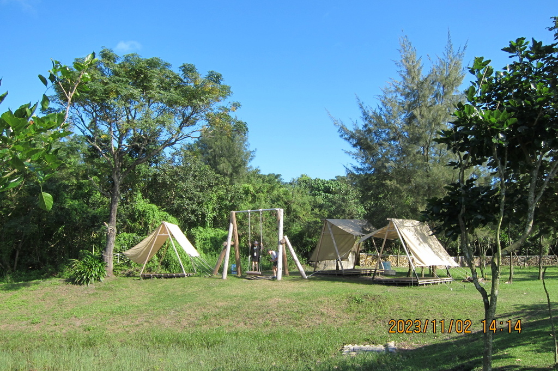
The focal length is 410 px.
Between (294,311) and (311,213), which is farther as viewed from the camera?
(311,213)

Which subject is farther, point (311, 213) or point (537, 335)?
point (311, 213)

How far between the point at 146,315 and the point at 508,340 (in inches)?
324

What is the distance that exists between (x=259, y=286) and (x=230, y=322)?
3.16 metres

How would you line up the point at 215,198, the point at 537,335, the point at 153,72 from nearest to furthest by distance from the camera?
1. the point at 537,335
2. the point at 153,72
3. the point at 215,198

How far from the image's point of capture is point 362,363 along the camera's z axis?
660cm

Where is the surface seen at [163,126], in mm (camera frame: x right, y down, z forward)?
(-4287, -2209, 15375)

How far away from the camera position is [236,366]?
6980 millimetres

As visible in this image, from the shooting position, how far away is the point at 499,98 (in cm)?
521

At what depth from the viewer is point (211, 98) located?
52.4ft

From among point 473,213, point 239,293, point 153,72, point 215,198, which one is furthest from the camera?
point 215,198

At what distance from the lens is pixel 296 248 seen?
78.0 feet

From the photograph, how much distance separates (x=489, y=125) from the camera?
4391 millimetres

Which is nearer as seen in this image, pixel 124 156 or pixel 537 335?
pixel 537 335

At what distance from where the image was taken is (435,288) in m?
12.2

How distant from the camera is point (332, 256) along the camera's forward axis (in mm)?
17328

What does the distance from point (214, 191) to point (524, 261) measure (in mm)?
17221

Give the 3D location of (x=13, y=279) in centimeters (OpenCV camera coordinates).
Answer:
(-1102, 390, 1719)

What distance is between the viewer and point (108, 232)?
15461 millimetres

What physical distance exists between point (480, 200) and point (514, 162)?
76 cm

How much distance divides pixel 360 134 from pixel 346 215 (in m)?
8.26

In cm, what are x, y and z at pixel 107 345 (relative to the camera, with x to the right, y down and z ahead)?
(-366, 341, 880)

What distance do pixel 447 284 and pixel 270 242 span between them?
33.1ft
